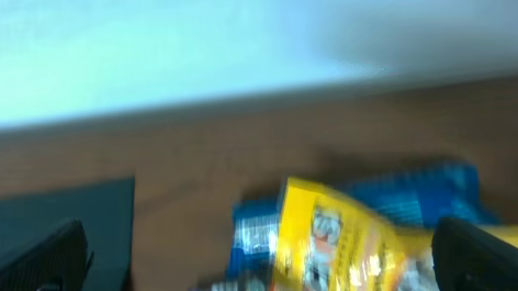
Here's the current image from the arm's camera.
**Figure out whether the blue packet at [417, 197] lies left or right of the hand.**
Right

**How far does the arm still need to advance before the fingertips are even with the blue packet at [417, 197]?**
12.9 centimetres

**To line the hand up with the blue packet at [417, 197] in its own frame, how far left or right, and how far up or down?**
11.2 centimetres right and 8.2 centimetres down

